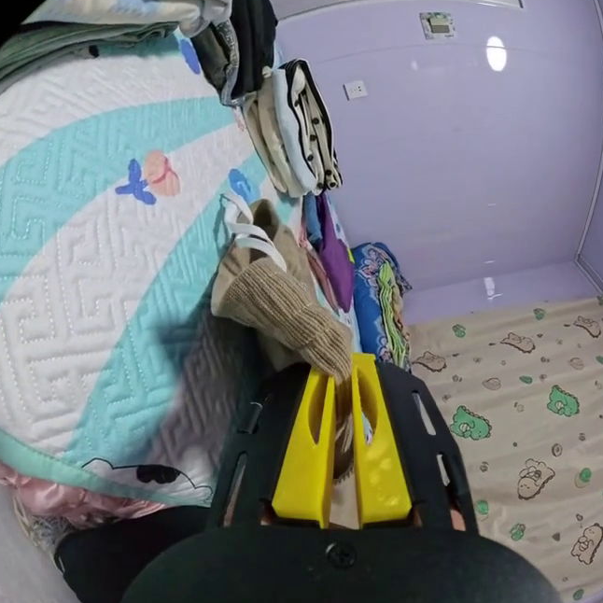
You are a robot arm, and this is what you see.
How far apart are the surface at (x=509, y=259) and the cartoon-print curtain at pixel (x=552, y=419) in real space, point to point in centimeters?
147 centimeters
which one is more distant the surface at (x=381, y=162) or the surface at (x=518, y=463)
the surface at (x=381, y=162)
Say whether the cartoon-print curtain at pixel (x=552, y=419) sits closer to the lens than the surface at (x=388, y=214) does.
yes
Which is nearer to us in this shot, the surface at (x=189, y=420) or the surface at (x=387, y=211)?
the surface at (x=189, y=420)
